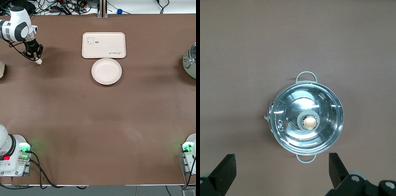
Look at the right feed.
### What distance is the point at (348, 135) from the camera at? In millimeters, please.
~669 millimeters.

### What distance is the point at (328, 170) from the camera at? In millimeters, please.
~667 millimeters.

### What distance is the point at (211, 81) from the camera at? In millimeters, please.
~605 millimeters.

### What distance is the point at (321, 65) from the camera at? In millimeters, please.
~644 millimeters.

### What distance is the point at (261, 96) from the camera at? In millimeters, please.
~627 millimeters.

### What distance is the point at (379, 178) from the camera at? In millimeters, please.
~691 millimeters.

